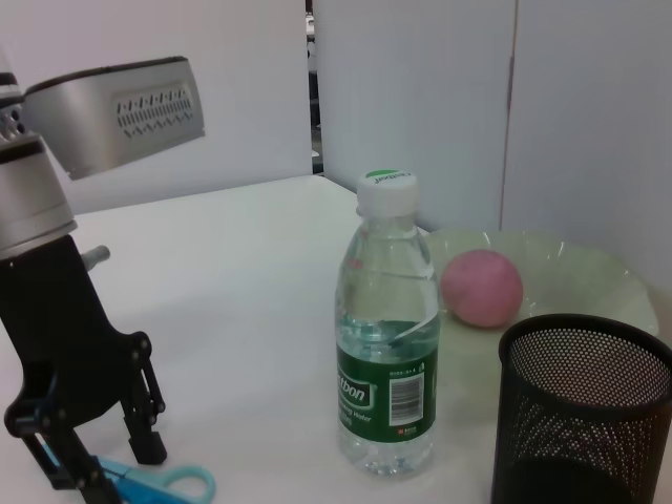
### Of the spot at [441, 396] and the spot at [374, 62], which is a longer way from the camera?
The spot at [374, 62].

### Looking at this photo, what's the depth of the spot at [385, 26] in cm? Round it.
Approximately 74 cm.

### Depth estimate for the spot at [133, 139], please. (Unit: cm) Round it.
Approximately 31 cm.

### Estimate how far from the lens the spot at [644, 473] is. (Unit: cm) Round it.
Approximately 29 cm.

### distance the spot at [385, 26] and the spot at [441, 396]
(Unit: cm) Round it.
Approximately 46 cm.

### i need the depth for the spot at [511, 227]
(Unit: cm) Round it.
Approximately 62 cm.

### How far is the spot at [249, 411] from where the picture was taken in cm? Round it.
Approximately 44 cm.

